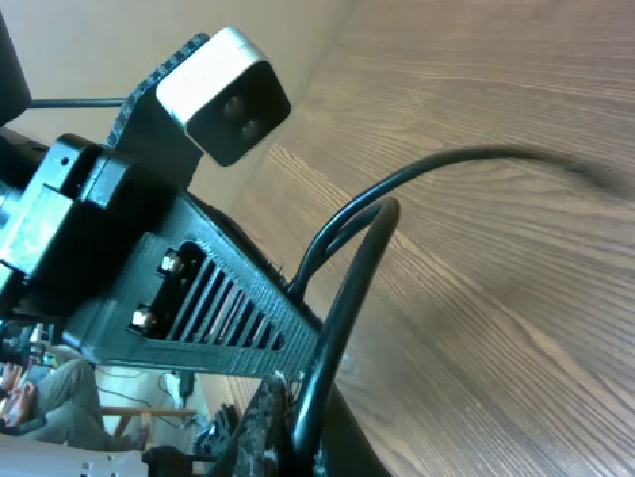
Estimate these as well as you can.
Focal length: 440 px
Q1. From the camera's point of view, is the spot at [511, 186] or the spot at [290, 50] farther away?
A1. The spot at [290, 50].

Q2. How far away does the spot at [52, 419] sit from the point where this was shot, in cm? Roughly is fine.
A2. 166 cm.

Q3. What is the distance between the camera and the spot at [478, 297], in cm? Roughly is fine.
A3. 43 cm.

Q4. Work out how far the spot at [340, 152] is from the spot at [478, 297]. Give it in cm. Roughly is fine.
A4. 38 cm.

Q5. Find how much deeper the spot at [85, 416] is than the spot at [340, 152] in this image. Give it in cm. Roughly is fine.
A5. 104 cm.

